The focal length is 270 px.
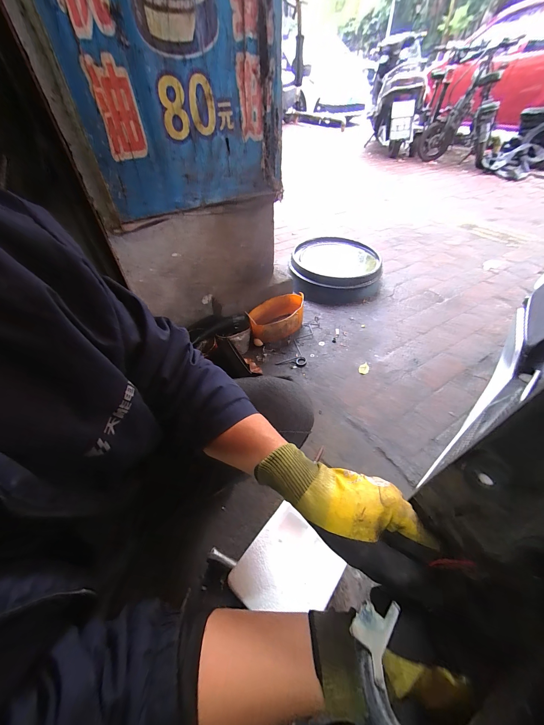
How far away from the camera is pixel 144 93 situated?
537 mm

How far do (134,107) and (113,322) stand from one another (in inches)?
23.18

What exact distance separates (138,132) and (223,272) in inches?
15.35

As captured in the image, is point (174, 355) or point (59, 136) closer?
point (174, 355)

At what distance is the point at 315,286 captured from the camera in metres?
1.147

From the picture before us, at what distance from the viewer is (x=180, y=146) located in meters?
0.614

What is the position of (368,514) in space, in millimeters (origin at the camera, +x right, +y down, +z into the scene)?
(85, 134, 236)

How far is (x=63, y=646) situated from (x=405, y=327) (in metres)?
1.157

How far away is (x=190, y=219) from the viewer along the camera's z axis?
2.402 feet

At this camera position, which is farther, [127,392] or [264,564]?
[264,564]

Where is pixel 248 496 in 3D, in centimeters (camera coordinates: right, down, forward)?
(-5.6, 32.1, 64.2)

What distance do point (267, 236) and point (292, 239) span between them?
2.472 feet

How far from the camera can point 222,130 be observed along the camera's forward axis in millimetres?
648

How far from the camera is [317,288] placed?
1.148 m

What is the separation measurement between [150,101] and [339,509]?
0.798 m

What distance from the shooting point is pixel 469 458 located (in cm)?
13.7

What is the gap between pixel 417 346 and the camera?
0.996 meters

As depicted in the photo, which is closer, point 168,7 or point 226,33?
point 168,7

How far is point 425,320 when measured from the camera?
3.604 ft

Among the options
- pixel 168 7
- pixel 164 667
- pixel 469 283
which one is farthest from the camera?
pixel 469 283

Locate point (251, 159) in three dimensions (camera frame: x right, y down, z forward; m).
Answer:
(-0.055, -0.541, 0.715)

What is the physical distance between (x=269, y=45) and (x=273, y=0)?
2.96 inches

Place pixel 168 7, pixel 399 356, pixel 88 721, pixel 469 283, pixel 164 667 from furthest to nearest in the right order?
pixel 469 283 → pixel 399 356 → pixel 168 7 → pixel 164 667 → pixel 88 721
